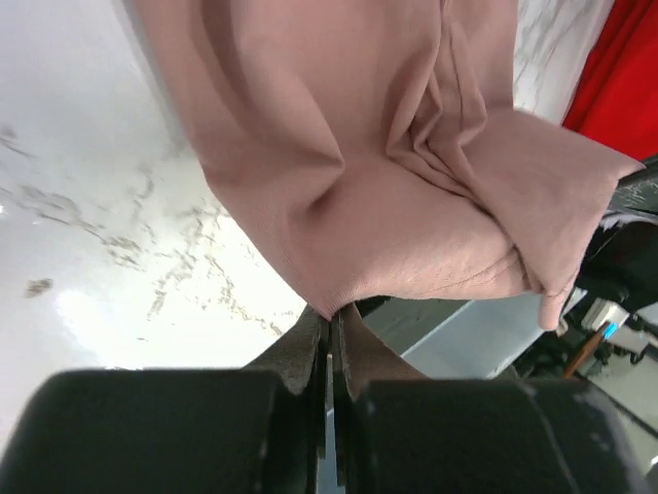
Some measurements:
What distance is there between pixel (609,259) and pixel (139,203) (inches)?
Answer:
I'd say 17.0 in.
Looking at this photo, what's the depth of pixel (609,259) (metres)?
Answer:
The camera is 0.406 m from pixel (609,259).
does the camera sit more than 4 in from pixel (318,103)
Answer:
Yes.
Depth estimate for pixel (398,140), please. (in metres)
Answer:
0.198 m, roughly.
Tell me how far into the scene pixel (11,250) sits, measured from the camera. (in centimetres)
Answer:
Close to 15.1 cm.
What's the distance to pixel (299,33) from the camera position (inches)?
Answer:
Maybe 6.4 in.
